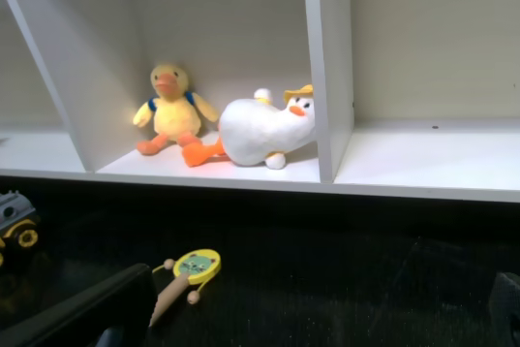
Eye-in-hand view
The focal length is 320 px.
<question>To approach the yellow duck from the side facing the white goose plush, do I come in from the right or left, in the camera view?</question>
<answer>Right</answer>
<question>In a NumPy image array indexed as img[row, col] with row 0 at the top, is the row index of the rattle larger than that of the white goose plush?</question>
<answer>Yes</answer>
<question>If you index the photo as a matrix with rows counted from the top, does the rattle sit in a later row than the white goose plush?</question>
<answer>Yes</answer>
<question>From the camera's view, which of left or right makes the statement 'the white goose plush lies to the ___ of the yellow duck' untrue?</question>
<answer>Left</answer>
